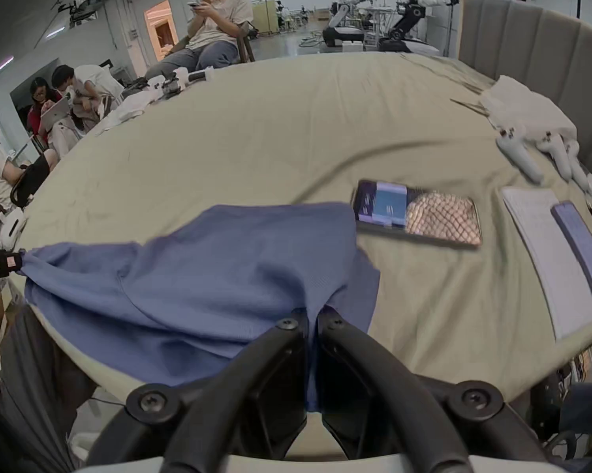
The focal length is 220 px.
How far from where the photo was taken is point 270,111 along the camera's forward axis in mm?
422

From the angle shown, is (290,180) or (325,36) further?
(325,36)

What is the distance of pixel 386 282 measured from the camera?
7.65 inches

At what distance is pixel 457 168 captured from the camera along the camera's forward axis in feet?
0.844

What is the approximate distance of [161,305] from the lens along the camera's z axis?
0.477ft

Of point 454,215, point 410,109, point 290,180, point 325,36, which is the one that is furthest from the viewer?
point 325,36

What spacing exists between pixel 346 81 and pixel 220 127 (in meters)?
0.348

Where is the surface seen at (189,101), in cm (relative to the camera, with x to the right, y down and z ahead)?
(-35.8, -42.4, 58.8)

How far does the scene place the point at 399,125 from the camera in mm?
332

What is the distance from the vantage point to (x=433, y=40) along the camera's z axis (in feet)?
7.060

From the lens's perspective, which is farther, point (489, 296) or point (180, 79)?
point (180, 79)

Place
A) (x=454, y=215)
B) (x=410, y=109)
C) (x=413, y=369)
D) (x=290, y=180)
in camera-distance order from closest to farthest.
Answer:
(x=413, y=369), (x=454, y=215), (x=290, y=180), (x=410, y=109)

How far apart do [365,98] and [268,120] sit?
218 mm

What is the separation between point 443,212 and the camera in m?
0.222

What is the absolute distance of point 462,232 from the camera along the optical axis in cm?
20.3

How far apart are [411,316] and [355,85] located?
540mm

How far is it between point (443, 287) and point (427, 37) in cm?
454.3

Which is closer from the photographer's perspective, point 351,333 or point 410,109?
point 351,333

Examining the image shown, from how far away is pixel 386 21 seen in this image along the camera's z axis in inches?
91.91

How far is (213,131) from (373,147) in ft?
1.038

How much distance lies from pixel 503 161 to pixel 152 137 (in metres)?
0.762

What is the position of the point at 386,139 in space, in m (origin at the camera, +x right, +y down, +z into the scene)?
(0.143, -0.154, 0.313)

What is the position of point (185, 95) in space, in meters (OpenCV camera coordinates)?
(-0.421, -0.497, 0.650)
